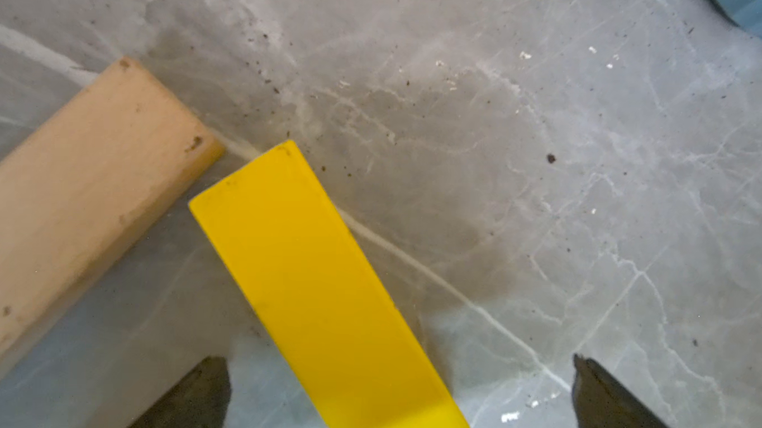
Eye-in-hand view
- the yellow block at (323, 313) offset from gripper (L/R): 1.8 centimetres to the left
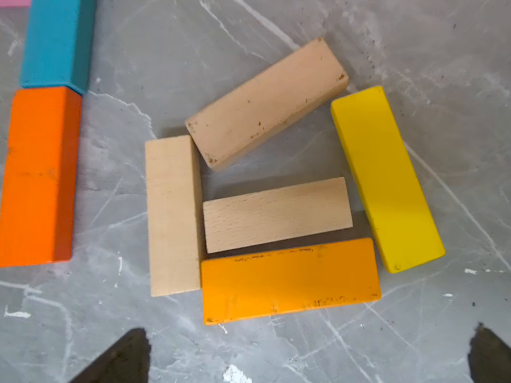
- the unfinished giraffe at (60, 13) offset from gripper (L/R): 14.7 centimetres to the left
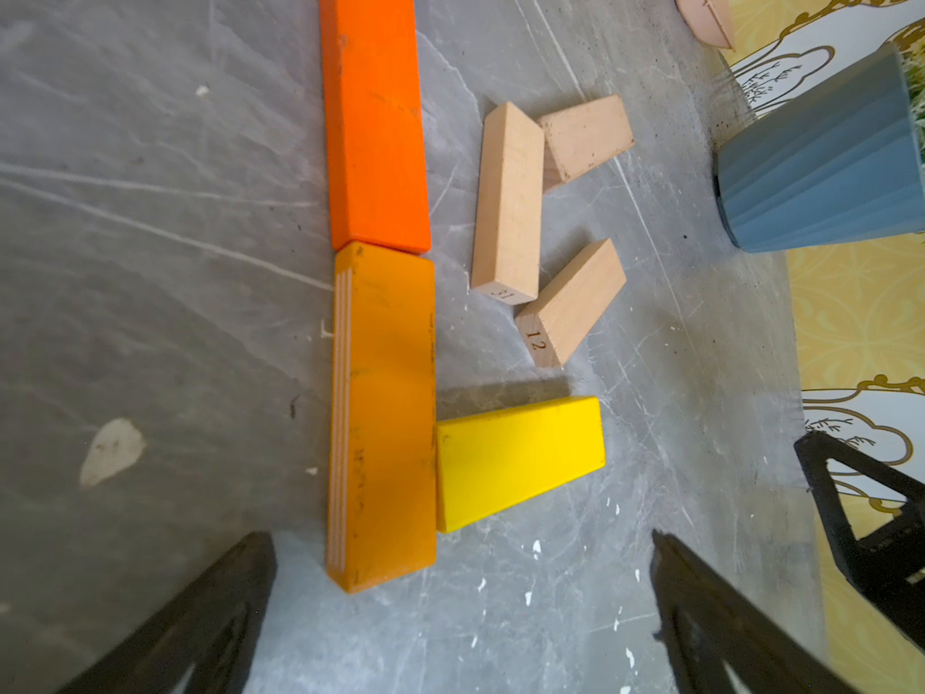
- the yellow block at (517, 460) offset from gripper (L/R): 2.2 centimetres to the right
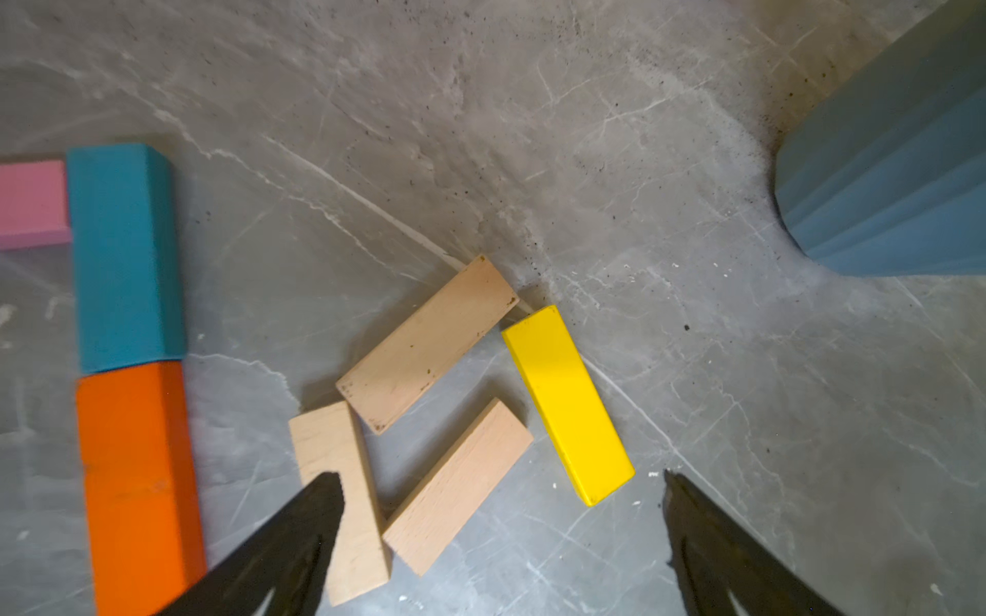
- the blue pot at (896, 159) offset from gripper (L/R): 18.7 centimetres to the right
